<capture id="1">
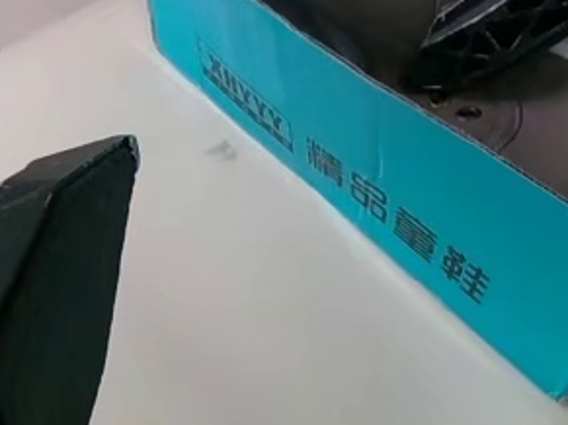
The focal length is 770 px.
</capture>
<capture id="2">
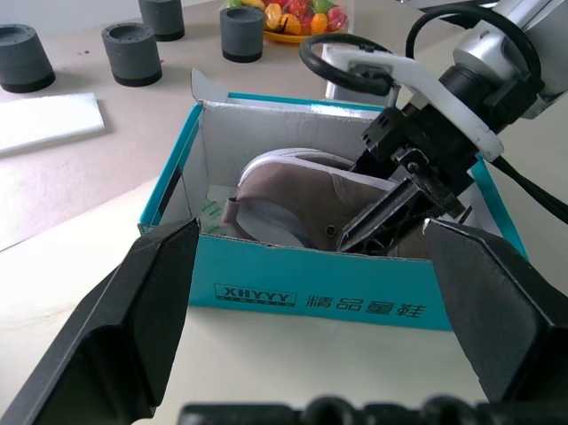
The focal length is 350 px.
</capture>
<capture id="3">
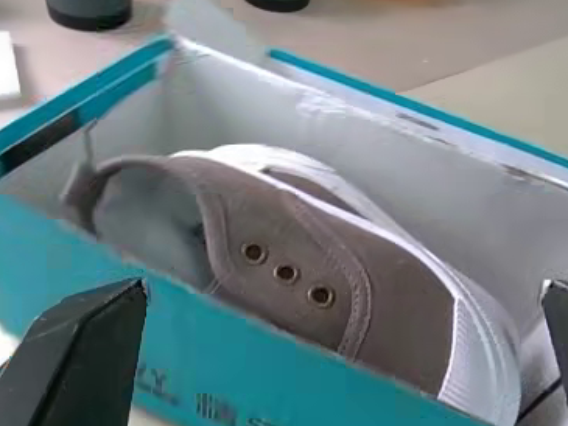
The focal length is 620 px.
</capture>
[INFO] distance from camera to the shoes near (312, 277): 20 centimeters
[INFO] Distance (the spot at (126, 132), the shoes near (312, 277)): 10 centimeters
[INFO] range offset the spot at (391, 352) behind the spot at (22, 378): 12 centimeters
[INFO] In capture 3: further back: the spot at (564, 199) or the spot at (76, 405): the spot at (564, 199)
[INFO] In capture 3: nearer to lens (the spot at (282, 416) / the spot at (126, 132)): the spot at (282, 416)
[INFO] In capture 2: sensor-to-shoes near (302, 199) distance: 21 centimeters
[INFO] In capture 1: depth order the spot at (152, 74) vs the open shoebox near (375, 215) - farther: the spot at (152, 74)
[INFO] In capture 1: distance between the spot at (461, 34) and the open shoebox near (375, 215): 6 centimeters
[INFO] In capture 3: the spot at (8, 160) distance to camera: 19 centimeters
